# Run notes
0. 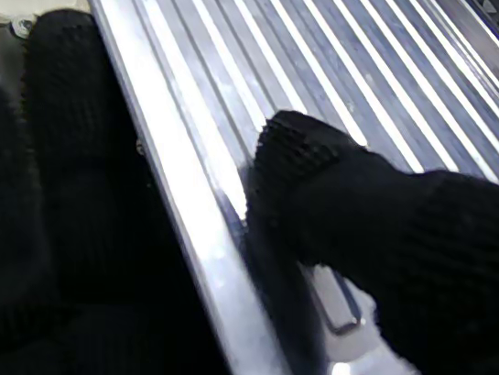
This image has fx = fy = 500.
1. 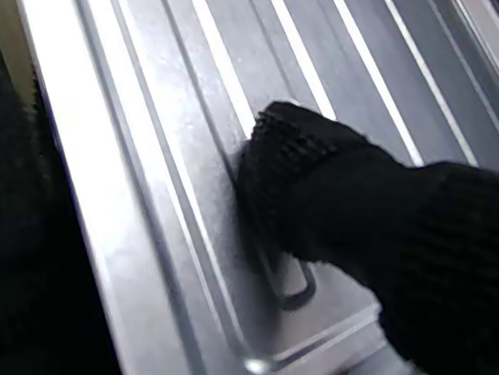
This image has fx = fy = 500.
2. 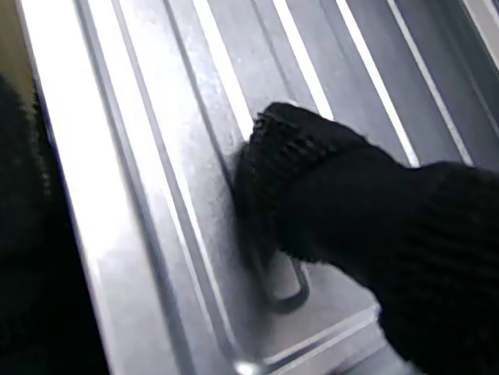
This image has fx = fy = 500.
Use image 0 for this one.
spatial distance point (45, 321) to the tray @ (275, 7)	10.6 cm
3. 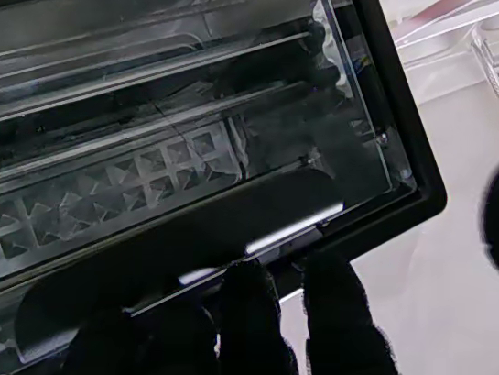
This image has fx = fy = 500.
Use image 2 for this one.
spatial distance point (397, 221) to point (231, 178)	4.7 cm
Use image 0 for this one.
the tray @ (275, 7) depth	14.5 cm
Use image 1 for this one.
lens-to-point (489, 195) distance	6.7 cm
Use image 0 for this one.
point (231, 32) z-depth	13.0 cm
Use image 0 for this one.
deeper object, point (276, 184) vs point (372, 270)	point (276, 184)
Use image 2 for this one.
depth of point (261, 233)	11.0 cm
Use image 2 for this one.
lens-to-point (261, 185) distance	10.3 cm
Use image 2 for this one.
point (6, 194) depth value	7.8 cm
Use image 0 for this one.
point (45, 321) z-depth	7.8 cm
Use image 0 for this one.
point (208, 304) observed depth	8.8 cm
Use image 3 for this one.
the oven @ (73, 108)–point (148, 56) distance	3.6 cm
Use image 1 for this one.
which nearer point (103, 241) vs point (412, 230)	point (412, 230)
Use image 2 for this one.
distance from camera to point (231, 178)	11.2 cm
